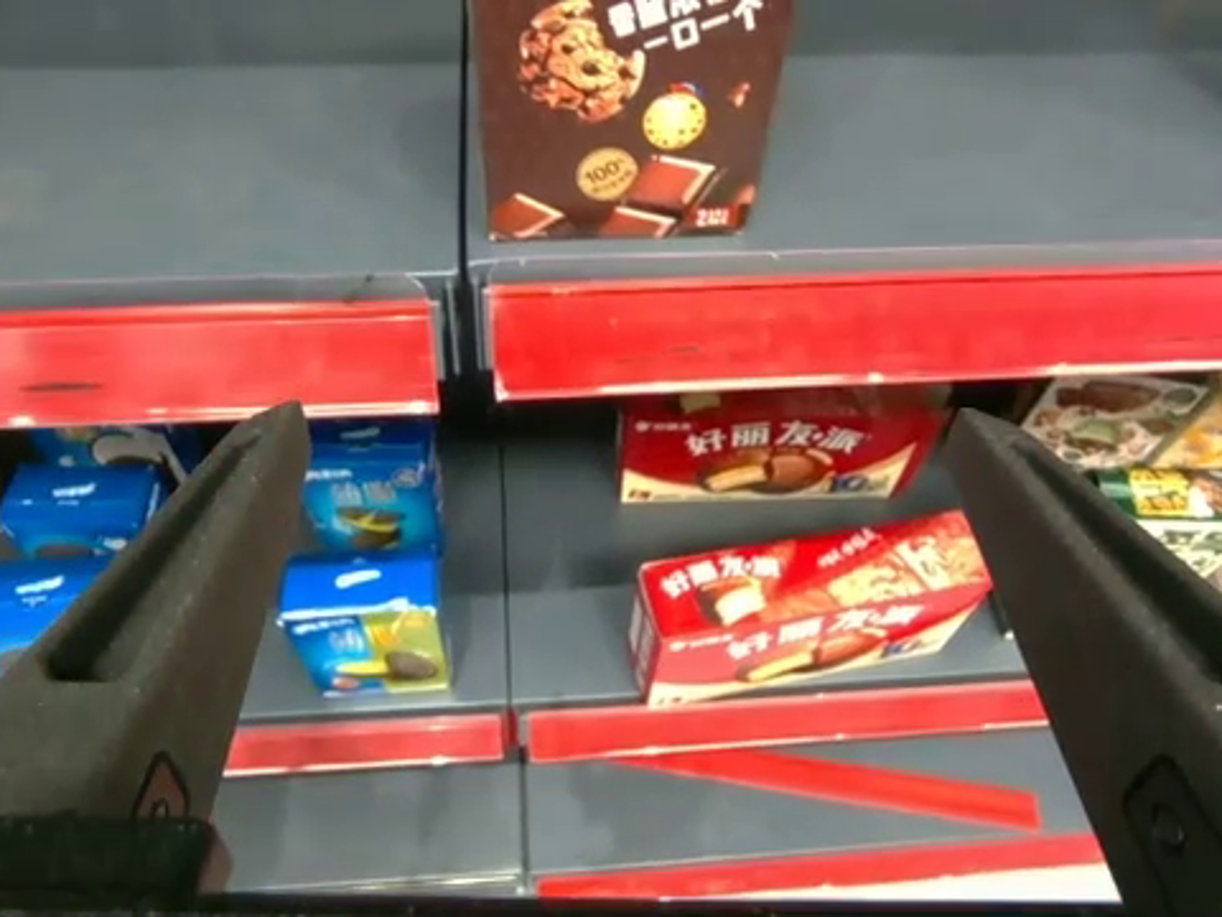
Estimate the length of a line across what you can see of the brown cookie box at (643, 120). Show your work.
True span ≈ 8.9 cm
Edge pixels: (482, 120), (770, 120)
Span in pixels = 770 − 482 = 288 px
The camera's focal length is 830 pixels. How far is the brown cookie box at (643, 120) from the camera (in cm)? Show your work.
Distance = focal length × true span ÷ span in pixels = 830 × 8.9 ÷ 288 = 25.6 cm
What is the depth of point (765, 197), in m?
0.304
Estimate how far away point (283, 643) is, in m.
0.642
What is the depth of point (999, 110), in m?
0.340
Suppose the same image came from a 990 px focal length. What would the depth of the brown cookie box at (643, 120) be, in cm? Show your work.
Distance = focal length × true span ÷ span in pixels = 990 × 8.9 ÷ 288 = 30.6 cm
